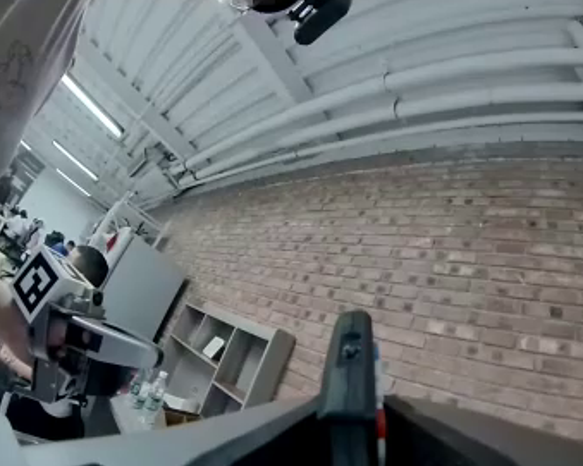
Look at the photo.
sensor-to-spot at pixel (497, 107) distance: 0.98 metres
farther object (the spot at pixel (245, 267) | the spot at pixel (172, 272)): the spot at pixel (172, 272)
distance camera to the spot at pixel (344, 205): 1.51 metres
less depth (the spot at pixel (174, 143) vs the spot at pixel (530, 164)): the spot at pixel (530, 164)
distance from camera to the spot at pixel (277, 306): 1.33 metres
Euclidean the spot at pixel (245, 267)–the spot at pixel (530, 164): 1.75 metres
